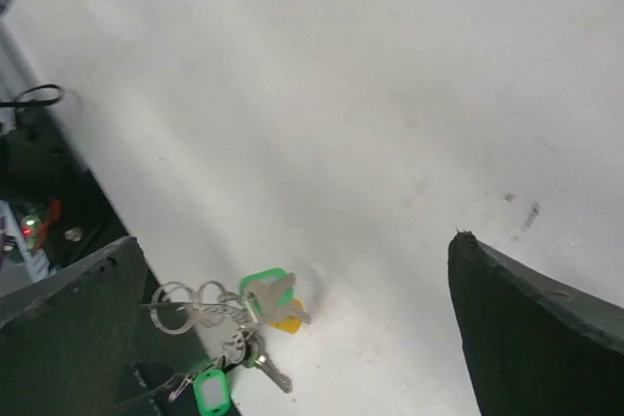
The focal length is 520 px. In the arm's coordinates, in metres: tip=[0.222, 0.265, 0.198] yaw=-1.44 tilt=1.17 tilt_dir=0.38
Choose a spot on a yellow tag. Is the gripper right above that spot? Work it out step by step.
Yellow tag: pixel (289, 327)
Going straight down, the gripper lands at: (454, 271)
Error right in the image: about -0.111 m
Error up in the image: about -0.035 m
Image right, in the arm's axes = (cos(yaw), sin(yaw)) = (cos(-1.44), sin(-1.44)) = (0.130, -0.991)
Image up, in the arm's axes = (-sin(yaw), cos(yaw)) = (0.991, 0.130)
Move = error right * image right + error up * image up = -0.111 * (0.130, -0.991) + (-0.035) * (0.991, 0.130) = (-0.049, 0.105) m
Target = tip + move = (0.222, 0.265) + (-0.049, 0.105) = (0.173, 0.370) m
Distance to move = sqrt((-0.049)^2 + 0.105^2) = 0.116 m
Lined up (within 0.02 m)? 0.116 >= 0.02, so no
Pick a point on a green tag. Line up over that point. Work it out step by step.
Green tag: pixel (212, 398)
Going straight down, the gripper lands at: (454, 271)
Error right in the image: about -0.177 m
Error up in the image: about -0.087 m
Image right, in the arm's axes = (cos(yaw), sin(yaw)) = (cos(-1.44), sin(-1.44)) = (0.130, -0.991)
Image up, in the arm's axes = (-sin(yaw), cos(yaw)) = (0.991, 0.130)
Move = error right * image right + error up * image up = -0.177 * (0.130, -0.991) + (-0.087) * (0.991, 0.130) = (-0.109, 0.164) m
Target = tip + move = (0.222, 0.265) + (-0.109, 0.164) = (0.113, 0.429) m
Distance to move = sqrt((-0.109)^2 + 0.164^2) = 0.197 m
Lined up to begin with (within 0.02 m)? 0.197 >= 0.02, so no
